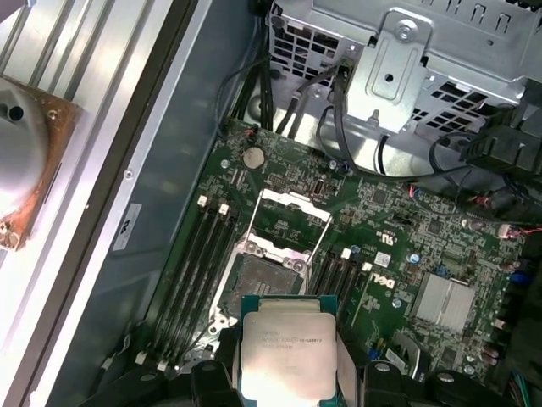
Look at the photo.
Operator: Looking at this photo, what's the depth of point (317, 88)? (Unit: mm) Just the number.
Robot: 331
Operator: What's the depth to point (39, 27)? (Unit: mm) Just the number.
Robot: 348
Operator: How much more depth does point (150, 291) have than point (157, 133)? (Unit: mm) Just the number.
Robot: 134
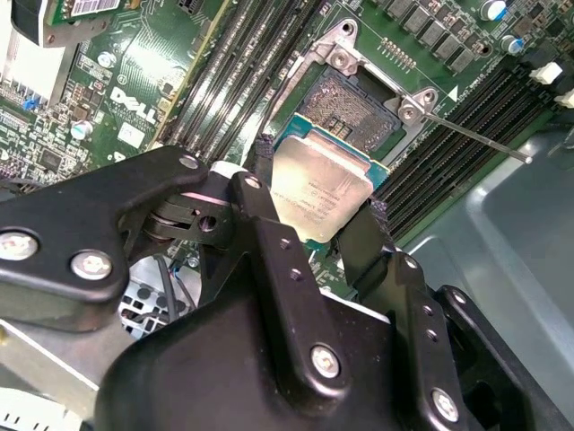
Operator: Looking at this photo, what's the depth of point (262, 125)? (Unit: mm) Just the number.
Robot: 198
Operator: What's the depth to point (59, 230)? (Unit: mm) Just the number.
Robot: 63
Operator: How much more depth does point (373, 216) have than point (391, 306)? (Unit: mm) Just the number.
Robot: 41
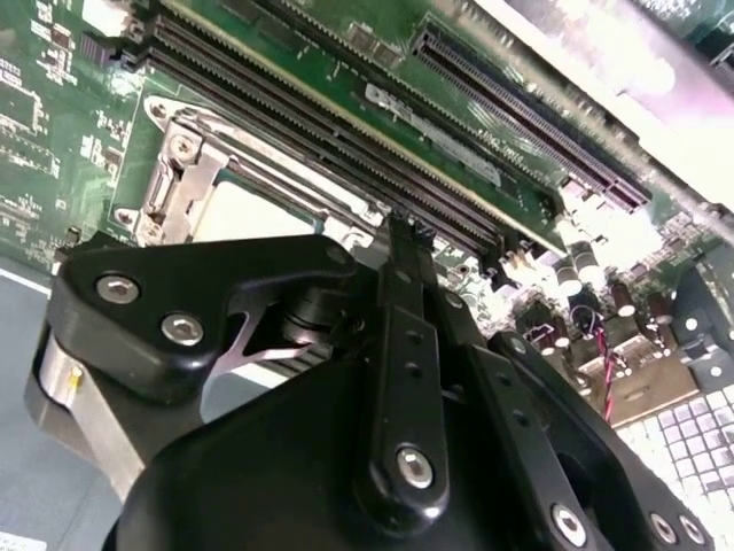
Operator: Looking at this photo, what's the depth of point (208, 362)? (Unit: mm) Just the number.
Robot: 71
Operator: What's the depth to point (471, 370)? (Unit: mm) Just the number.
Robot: 92
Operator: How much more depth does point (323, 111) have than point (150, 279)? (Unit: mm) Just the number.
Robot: 65
